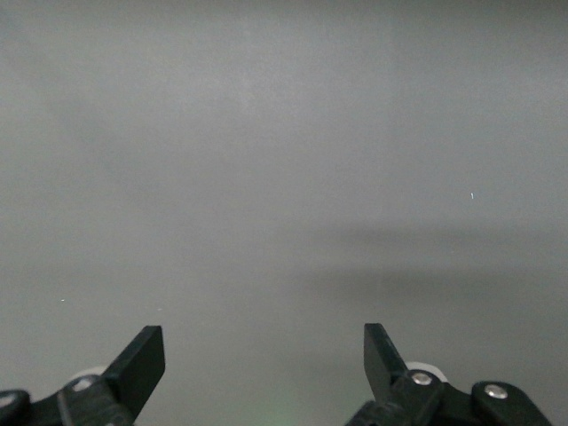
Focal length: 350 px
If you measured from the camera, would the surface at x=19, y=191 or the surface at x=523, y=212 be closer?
surface at x=523, y=212

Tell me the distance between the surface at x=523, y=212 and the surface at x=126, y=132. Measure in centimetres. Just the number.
62.3

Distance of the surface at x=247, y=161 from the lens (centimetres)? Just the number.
53.6

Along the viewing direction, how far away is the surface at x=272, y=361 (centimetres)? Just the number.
60.8

